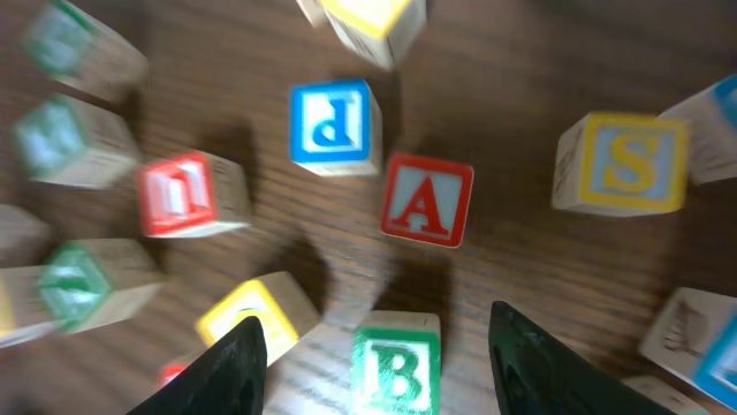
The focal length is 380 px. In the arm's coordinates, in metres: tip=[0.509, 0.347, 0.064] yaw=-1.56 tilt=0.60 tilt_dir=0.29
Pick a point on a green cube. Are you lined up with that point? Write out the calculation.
Green cube: at (395, 368)
Going straight down, the gripper lands at: (386, 318)
Gap right in the picture ≈ 0.004 m
Gap up in the picture ≈ -0.016 m
Picture right, in the arm's axes = (cos(yaw), sin(yaw)) = (cos(-1.56), sin(-1.56)) = (0.011, -1.000)
Picture up, in the arm's axes = (-sin(yaw), cos(yaw)) = (1.000, 0.011)
Move = gap right · picture right + gap up · picture up = 0.004 · (0.011, -1.000) + (-0.016) · (1.000, 0.011) = (-0.016, -0.004) m
Goal = tip + move = (0.509, 0.347) + (-0.016, -0.004) = (0.493, 0.343) m
Distance to move = √((-0.016)² + (-0.004)²) = 0.016 m
Lined up (within 0.02 m)? 0.016 < 0.02, so yes
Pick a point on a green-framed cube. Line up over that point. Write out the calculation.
Green-framed cube: at (100, 280)
Going straight down, the gripper lands at: (386, 318)
Gap right in the picture ≈ -0.118 m
Gap up in the picture ≈ 0.011 m
Picture right, in the arm's axes = (cos(yaw), sin(yaw)) = (cos(-1.56), sin(-1.56)) = (0.011, -1.000)
Picture up, in the arm's axes = (-sin(yaw), cos(yaw)) = (1.000, 0.011)
Move = gap right · picture right + gap up · picture up = -0.118 · (0.011, -1.000) + 0.011 · (1.000, 0.011) = (0.010, 0.118) m
Goal = tip + move = (0.509, 0.347) + (0.010, 0.118) = (0.519, 0.465) m
Distance to move = √(0.010² + 0.118²) = 0.118 m
Lined up before the move (within 0.02 m)? 0.118 ≥ 0.02, so no
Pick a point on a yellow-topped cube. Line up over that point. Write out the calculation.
Yellow-topped cube: at (270, 299)
Going straight down, the gripper lands at: (386, 318)
Gap right in the picture ≈ -0.043 m
Gap up in the picture ≈ 0.005 m
Picture right, in the arm's axes = (cos(yaw), sin(yaw)) = (cos(-1.56), sin(-1.56)) = (0.011, -1.000)
Picture up, in the arm's axes = (-sin(yaw), cos(yaw)) = (1.000, 0.011)
Move = gap right · picture right + gap up · picture up = -0.043 · (0.011, -1.000) + 0.005 · (1.000, 0.011) = (0.005, 0.043) m
Goal = tip + move = (0.509, 0.347) + (0.005, 0.043) = (0.514, 0.390) m
Distance to move = √(0.005² + 0.043²) = 0.043 m
Lined up before the move (within 0.02 m)? 0.043 ≥ 0.02, so no
